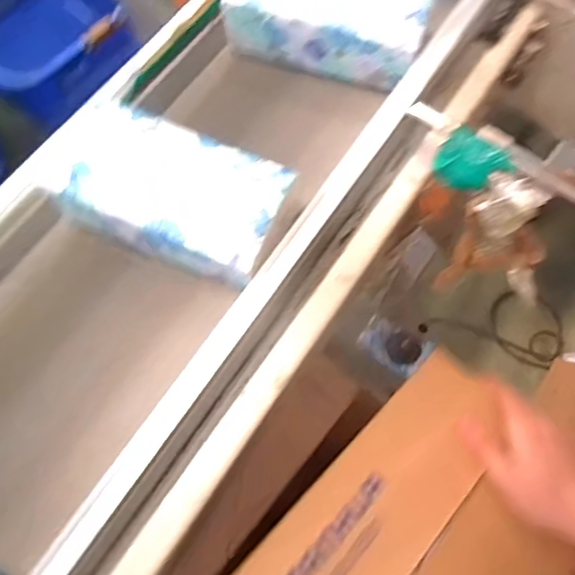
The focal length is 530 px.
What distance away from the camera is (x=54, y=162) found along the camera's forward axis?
1.327 ft

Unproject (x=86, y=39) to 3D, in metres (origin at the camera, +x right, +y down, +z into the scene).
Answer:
(-0.444, -0.551, 1.154)

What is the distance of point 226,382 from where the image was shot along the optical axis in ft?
1.357

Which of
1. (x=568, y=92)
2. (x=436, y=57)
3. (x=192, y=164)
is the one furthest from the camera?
(x=568, y=92)

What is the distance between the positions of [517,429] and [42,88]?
1237 mm

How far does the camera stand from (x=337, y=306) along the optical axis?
1.428 ft

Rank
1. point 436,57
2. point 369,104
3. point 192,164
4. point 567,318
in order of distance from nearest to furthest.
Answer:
1. point 192,164
2. point 436,57
3. point 369,104
4. point 567,318

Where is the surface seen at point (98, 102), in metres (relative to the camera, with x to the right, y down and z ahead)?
(-0.152, -0.149, 0.423)

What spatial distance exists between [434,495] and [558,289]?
111.3 centimetres

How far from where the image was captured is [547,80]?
0.602 meters

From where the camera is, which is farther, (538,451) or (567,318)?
(567,318)

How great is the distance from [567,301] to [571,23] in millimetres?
989

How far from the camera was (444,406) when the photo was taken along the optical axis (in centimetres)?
46.2

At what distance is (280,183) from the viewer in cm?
39.1

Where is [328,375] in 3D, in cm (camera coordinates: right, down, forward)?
(6.1, 12.8, 80.1)

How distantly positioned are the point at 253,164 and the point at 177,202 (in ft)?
0.206

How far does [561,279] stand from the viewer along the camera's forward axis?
4.486ft

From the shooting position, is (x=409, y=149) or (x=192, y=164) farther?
(x=409, y=149)

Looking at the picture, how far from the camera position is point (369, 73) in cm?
46.9

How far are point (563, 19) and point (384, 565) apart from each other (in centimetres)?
54.2

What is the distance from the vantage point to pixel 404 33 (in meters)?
0.429

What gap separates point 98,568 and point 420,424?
0.853 ft

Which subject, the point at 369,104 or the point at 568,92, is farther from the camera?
the point at 568,92
